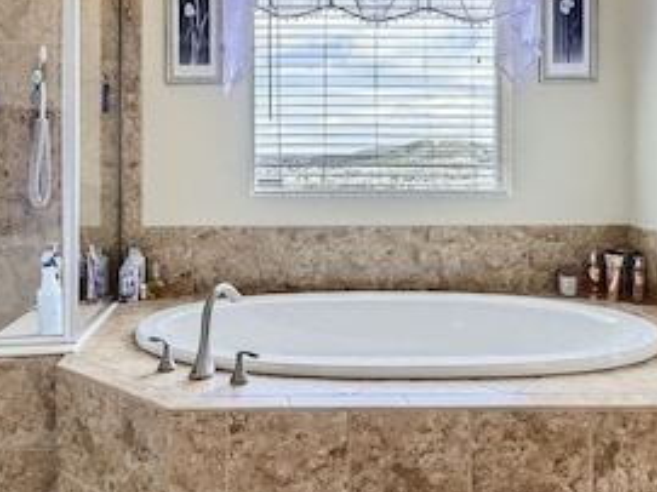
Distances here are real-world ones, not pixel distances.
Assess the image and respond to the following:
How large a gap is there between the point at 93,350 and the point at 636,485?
1.54 m

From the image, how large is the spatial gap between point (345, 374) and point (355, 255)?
3.87 ft

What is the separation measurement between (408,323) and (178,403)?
136 cm

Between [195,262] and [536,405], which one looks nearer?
[536,405]

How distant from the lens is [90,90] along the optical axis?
2.72 m

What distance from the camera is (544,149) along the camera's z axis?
10.9ft

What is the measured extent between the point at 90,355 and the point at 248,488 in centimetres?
72

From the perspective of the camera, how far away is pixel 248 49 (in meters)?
3.10

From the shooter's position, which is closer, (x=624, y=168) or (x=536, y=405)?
(x=536, y=405)

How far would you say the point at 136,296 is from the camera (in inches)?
120

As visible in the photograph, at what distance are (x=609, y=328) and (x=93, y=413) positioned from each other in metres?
1.76

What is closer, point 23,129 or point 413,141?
point 23,129

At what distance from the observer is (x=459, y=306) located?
309 centimetres

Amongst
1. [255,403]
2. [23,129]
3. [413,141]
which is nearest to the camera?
[255,403]

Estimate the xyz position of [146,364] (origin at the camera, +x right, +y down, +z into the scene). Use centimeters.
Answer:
(-54, 34, 225)

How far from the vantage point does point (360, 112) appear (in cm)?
322

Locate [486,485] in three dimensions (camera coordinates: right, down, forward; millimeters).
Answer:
(370, 567, 1977)

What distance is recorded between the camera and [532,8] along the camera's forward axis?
10.2 ft

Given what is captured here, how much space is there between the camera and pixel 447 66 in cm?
324

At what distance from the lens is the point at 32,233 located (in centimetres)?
271

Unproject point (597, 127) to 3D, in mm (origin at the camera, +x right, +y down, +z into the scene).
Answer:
(1131, -516, 3337)

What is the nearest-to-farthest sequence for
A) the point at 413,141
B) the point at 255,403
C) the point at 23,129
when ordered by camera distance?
the point at 255,403, the point at 23,129, the point at 413,141

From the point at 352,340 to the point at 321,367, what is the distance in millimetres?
985
